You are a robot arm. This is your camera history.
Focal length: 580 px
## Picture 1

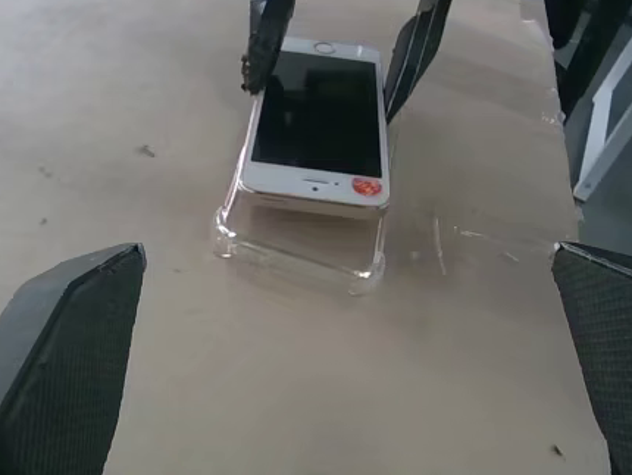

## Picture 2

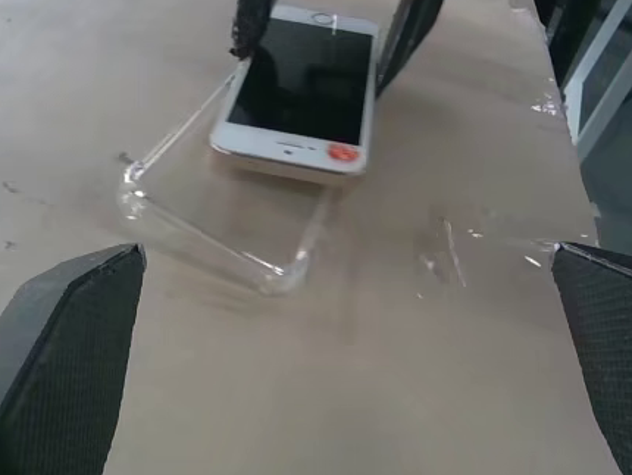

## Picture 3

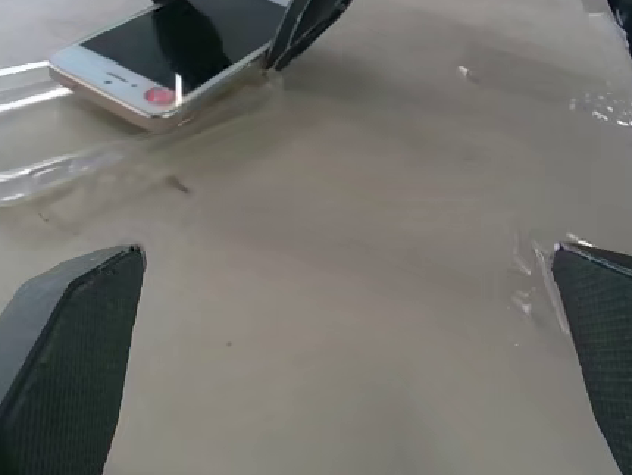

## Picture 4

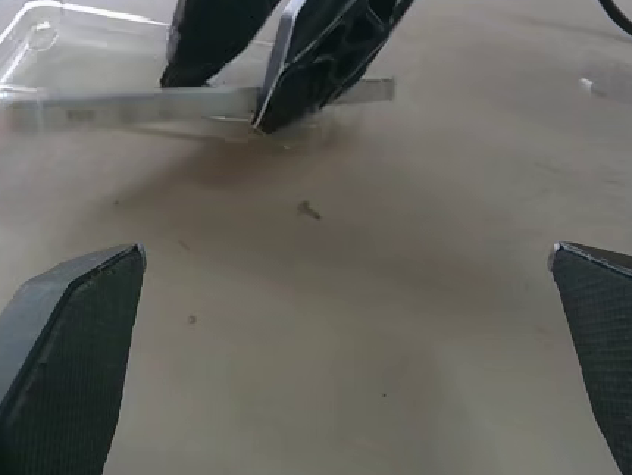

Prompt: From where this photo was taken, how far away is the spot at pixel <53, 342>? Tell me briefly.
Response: About 65 mm from the camera.

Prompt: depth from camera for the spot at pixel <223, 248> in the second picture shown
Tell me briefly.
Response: Roughly 182 mm from the viewpoint.

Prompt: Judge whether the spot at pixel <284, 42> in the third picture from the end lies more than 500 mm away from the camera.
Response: nope

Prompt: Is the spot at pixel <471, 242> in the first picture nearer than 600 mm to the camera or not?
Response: yep

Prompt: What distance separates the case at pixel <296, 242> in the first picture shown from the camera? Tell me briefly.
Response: Close to 209 mm.

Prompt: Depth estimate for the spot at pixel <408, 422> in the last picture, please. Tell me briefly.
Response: 129 mm.

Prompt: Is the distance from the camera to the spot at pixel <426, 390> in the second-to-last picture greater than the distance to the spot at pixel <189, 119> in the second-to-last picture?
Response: nope

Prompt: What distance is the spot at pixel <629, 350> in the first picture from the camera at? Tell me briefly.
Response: Maybe 79 mm.

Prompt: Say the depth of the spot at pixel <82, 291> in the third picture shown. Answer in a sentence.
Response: The depth is 75 mm.

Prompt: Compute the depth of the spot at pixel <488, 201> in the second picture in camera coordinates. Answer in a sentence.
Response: I'd say 228 mm.

